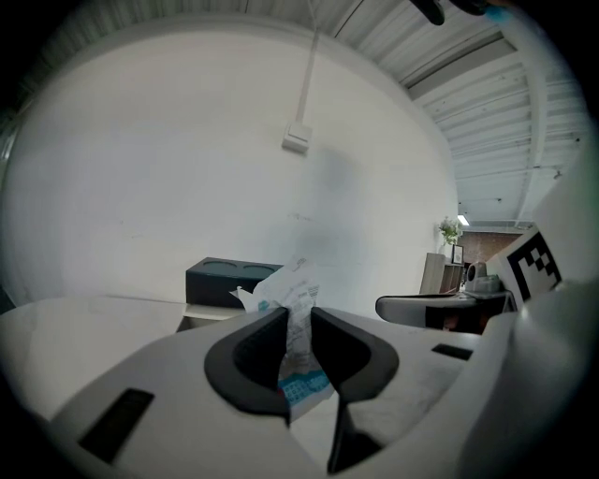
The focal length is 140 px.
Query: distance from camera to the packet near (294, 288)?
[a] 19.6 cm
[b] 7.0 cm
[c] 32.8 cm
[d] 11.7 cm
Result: d
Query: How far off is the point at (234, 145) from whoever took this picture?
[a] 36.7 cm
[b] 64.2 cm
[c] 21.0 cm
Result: a
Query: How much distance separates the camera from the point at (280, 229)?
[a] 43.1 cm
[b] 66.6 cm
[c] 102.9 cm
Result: a
